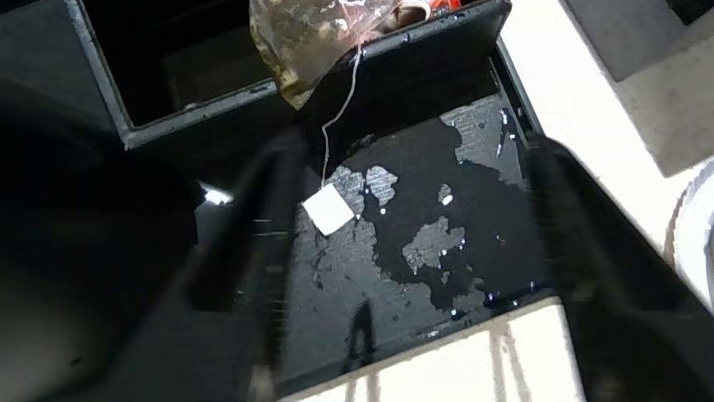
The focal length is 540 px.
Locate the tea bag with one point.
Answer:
(308, 25)

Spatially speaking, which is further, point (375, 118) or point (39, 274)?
point (375, 118)

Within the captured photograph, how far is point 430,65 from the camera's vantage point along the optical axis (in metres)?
0.24

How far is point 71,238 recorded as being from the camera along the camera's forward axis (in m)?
0.19

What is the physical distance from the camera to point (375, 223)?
0.850ft

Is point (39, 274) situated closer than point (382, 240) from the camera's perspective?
Yes

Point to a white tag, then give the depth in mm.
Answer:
[329,210], 260 mm

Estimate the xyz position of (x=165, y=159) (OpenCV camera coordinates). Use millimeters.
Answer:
(-83, -18, 234)

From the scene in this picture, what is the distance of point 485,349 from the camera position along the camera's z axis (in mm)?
255

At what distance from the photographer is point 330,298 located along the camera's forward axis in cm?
25.7

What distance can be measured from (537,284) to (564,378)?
4.7 centimetres

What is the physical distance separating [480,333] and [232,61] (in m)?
0.18

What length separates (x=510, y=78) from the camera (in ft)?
0.82

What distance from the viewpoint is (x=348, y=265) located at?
0.26 meters

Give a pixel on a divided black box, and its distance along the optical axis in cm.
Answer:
(172, 118), 20.9 cm

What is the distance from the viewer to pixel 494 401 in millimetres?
254

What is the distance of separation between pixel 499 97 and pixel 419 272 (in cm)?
9.4

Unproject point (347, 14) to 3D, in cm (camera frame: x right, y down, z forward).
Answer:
(-0.3, -6.9, 19.3)

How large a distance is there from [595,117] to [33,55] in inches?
11.48

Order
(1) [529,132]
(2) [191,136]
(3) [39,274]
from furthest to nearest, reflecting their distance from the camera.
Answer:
(1) [529,132] > (2) [191,136] > (3) [39,274]

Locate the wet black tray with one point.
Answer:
[418,332]
